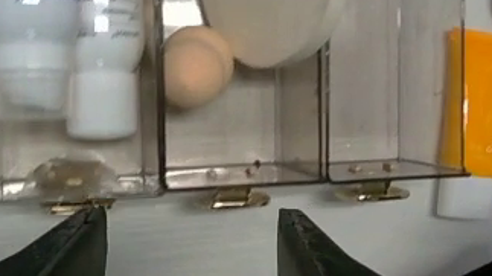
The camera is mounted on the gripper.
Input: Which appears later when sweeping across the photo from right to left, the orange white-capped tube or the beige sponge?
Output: The beige sponge.
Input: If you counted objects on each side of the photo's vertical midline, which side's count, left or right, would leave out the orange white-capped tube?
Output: Left.
